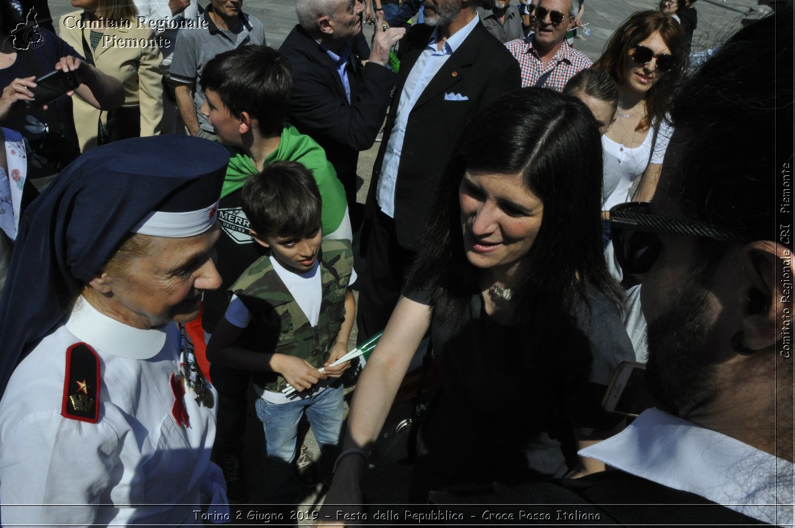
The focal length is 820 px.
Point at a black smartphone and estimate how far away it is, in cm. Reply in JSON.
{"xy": [627, 390], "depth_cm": 99.5}
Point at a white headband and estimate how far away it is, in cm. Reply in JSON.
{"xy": [177, 223], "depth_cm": 103.5}
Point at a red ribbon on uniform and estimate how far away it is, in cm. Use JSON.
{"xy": [179, 402], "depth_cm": 115.3}
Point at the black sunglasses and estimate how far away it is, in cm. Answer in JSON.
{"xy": [648, 232], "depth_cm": 85.2}
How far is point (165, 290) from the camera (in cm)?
106.4
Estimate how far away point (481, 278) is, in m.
1.202
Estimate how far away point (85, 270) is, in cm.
99.8
